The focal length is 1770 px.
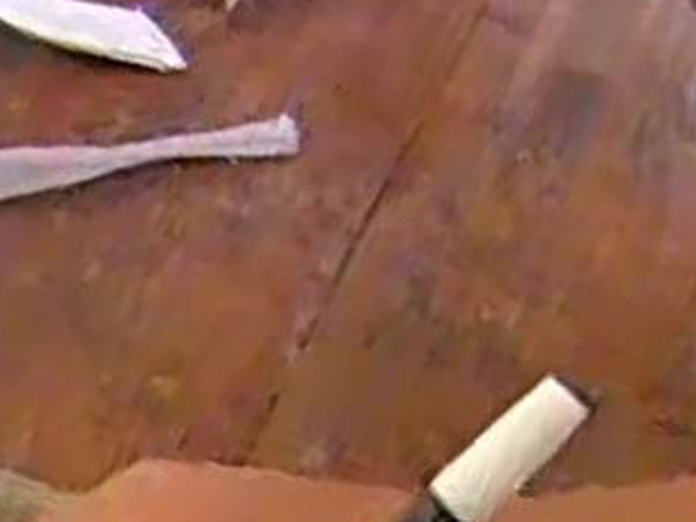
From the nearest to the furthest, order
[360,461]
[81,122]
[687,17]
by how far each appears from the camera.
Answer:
[360,461] < [81,122] < [687,17]

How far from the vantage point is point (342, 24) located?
526 millimetres

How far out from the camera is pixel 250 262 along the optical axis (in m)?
0.462

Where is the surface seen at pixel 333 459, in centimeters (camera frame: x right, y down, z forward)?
(-0.4, 4.7, 42.7)

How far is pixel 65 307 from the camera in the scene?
449 mm

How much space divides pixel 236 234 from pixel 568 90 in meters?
0.114

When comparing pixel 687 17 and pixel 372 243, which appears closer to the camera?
pixel 372 243

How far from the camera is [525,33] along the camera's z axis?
530 mm

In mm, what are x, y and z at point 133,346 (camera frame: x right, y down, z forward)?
(-53, 21, 443)

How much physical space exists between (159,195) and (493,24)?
0.125 m

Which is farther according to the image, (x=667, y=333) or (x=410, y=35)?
(x=410, y=35)

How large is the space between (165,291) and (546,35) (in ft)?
0.491

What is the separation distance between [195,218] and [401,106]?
7.7 centimetres

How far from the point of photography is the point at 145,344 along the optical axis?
44.4cm

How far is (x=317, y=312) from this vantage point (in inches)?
17.79

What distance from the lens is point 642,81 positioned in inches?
20.46

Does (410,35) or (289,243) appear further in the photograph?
(410,35)

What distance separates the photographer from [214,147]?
18.92 inches

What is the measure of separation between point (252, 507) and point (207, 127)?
22.0 cm

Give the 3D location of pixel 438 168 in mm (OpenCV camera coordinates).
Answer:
(25, -26, 487)

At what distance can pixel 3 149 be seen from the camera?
46.7 centimetres

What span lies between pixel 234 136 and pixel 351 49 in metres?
0.058

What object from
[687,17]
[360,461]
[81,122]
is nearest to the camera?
[360,461]
